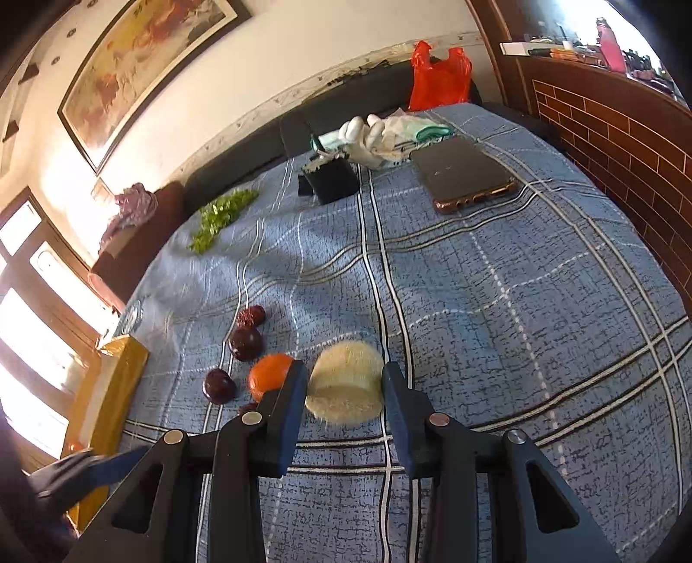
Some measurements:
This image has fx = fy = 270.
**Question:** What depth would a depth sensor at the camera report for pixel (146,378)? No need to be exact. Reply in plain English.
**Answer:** From the lens, pixel (146,378) is about 270 mm away.

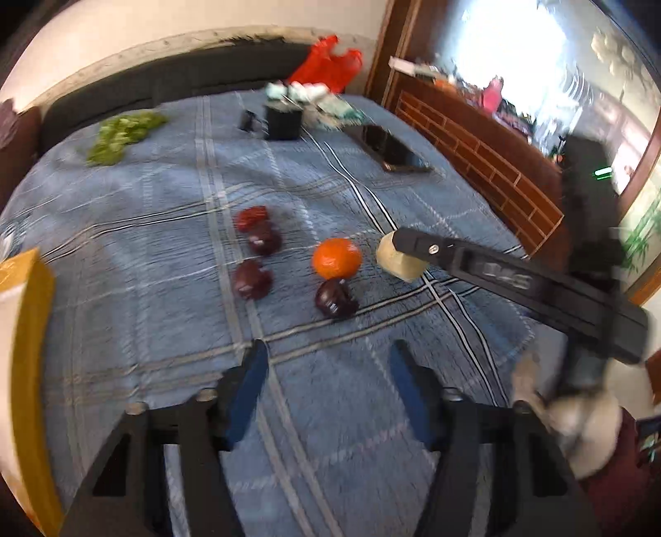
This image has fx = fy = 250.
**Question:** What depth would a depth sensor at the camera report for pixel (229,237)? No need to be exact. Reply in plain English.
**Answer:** From the lens, pixel (229,237) is about 204 mm away.

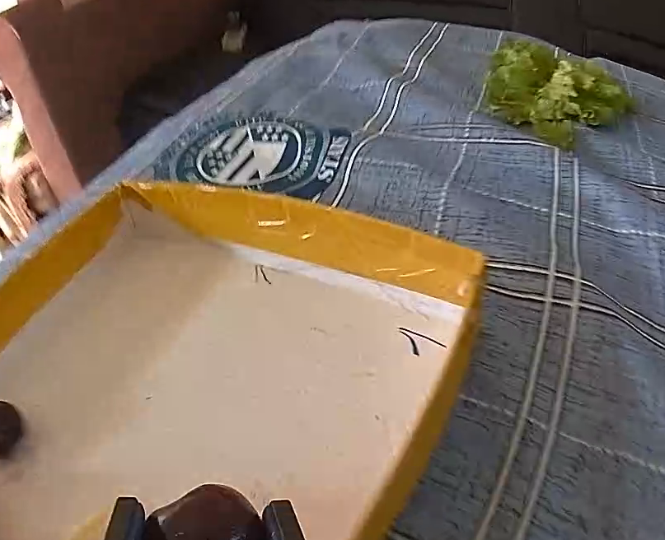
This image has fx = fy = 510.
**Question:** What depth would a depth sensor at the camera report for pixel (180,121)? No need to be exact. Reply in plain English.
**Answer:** From the lens, pixel (180,121) is about 446 mm away.

